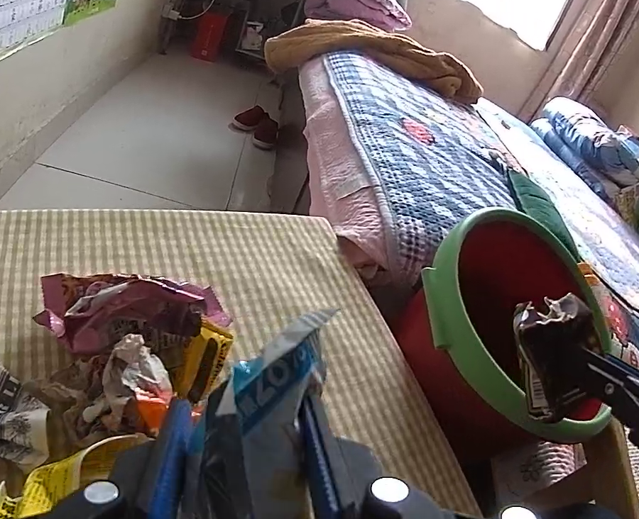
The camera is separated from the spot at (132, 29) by 1545 mm.
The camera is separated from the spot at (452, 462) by 348 mm.
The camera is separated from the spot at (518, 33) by 2442 mm.
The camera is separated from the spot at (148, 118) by 1485 mm.
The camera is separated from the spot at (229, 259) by 414 mm.
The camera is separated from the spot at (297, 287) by 425 mm.
